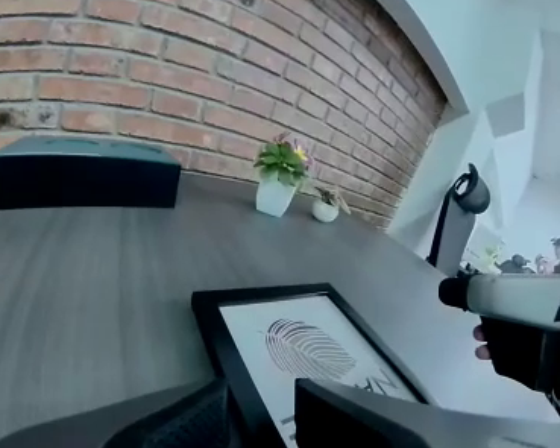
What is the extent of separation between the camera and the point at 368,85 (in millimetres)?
721

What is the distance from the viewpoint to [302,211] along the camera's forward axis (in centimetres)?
55.1

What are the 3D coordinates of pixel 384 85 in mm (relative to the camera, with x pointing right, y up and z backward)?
(369, 499, -758)

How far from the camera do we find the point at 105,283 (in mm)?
143

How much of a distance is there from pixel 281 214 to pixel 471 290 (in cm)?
35.3

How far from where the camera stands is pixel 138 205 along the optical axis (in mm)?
280

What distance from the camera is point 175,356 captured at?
0.374ft

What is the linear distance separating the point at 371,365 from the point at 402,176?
3.657 ft

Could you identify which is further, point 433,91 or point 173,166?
point 433,91

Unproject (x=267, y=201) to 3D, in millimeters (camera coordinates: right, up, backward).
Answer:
(-22, 42, -424)

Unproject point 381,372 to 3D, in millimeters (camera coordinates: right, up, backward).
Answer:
(85, -115, -152)

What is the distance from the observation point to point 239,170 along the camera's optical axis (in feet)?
2.03

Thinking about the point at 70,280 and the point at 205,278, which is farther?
the point at 205,278

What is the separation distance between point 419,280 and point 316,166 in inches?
18.78

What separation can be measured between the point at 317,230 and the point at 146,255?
33.5 cm

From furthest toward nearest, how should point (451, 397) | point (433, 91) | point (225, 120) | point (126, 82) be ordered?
point (433, 91)
point (225, 120)
point (126, 82)
point (451, 397)

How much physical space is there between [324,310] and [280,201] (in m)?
0.26

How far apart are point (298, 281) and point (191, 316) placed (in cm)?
13.2

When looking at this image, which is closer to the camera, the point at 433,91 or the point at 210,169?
the point at 210,169

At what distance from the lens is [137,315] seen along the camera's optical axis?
0.427 feet

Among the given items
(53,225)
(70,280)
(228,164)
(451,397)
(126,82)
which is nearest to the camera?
(70,280)

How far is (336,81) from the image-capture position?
652mm

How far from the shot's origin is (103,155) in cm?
22.7
